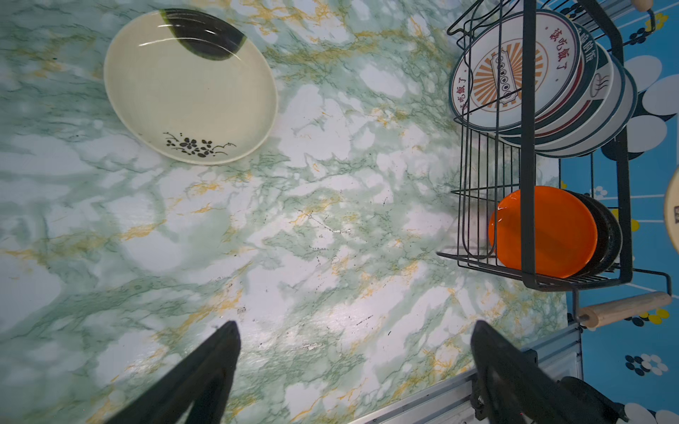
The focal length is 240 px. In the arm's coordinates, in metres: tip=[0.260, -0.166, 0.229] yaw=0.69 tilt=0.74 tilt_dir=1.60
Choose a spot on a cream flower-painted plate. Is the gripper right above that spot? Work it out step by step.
Cream flower-painted plate: pixel (189, 78)
Going straight down, the gripper lands at: (263, 260)
Offset right in the picture ≈ -0.082 m
Offset up in the picture ≈ 0.190 m
Picture right, in the arm's axes = (cos(yaw), sin(yaw)) = (cos(0.69), sin(0.69)) = (0.771, 0.637)
Picture up, in the arm's axes = (-sin(yaw), cos(yaw)) = (-0.637, 0.771)
Move = offset right · picture right + offset up · picture up = -0.082 · (0.771, 0.637) + 0.190 · (-0.637, 0.771) = (-0.184, 0.094) m
New position = tip + move = (0.260, -0.166) + (-0.184, 0.094) = (0.076, -0.072) m
Distance to move = √((-0.184)² + 0.094²) = 0.207 m
Lined up (within 0.02 m)? 0.207 ≥ 0.02, so no
